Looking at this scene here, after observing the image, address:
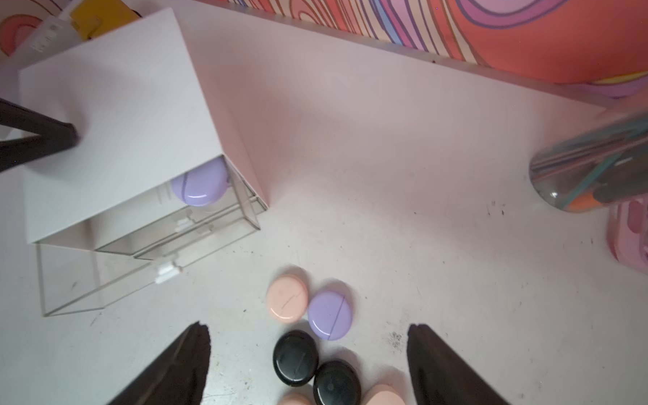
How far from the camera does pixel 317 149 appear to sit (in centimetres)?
34.4

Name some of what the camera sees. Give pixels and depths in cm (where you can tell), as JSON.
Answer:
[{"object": "lowest", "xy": [89, 284]}, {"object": "lilac earphone case", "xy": [200, 182], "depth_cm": 19.9}]

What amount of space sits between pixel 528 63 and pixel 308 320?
1.520 ft

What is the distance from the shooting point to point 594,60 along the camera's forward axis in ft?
1.131

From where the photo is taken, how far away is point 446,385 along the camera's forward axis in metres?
0.072

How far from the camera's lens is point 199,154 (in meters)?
0.188

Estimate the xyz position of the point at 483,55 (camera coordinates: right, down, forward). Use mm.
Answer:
(248, -214, 389)

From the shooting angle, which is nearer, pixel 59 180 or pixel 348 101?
pixel 59 180

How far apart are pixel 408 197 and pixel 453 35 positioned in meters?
0.255

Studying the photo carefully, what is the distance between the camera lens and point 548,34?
13.34 inches

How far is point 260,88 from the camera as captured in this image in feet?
1.231

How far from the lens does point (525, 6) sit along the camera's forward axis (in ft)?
1.060

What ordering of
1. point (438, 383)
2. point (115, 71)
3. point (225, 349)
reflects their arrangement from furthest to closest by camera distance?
1. point (225, 349)
2. point (115, 71)
3. point (438, 383)

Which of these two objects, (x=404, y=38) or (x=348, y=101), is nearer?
(x=348, y=101)

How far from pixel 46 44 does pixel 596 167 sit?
0.781 metres

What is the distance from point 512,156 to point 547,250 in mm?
121

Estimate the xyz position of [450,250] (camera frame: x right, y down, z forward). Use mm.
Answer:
(156, 55, 310)

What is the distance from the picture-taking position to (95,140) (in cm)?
19.2
